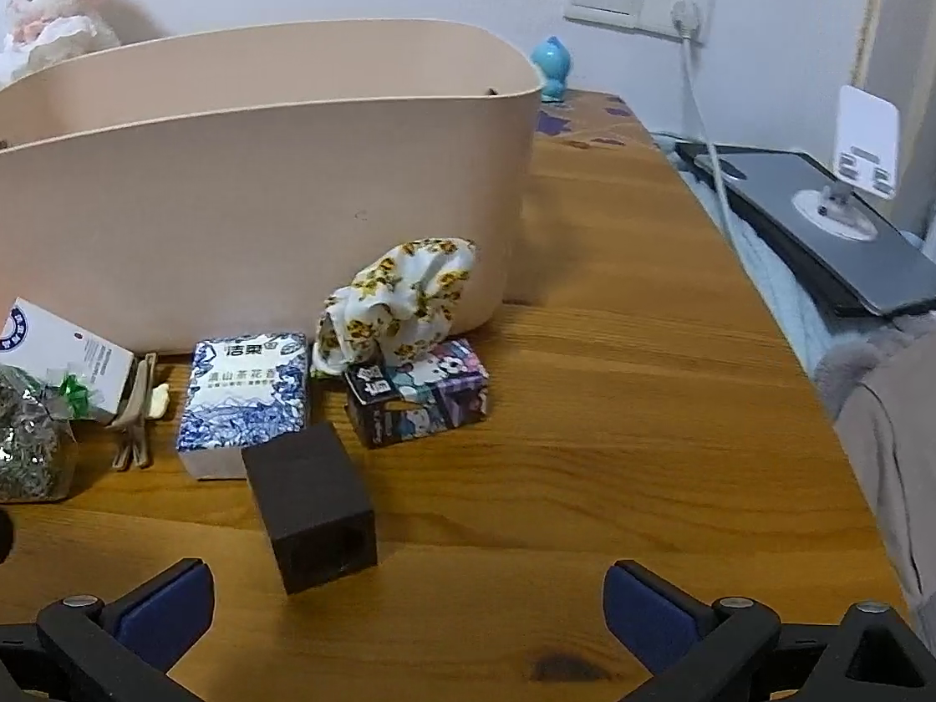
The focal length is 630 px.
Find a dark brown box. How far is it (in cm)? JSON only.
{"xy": [317, 504], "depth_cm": 18.2}
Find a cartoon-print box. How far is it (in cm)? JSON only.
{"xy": [418, 391], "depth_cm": 23.0}
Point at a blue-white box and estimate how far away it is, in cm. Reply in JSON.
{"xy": [246, 391], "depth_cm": 22.9}
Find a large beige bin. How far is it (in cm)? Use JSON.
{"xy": [221, 186], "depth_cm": 20.4}
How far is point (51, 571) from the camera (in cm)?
19.5
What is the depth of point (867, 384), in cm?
39.4
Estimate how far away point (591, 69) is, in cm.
62.9
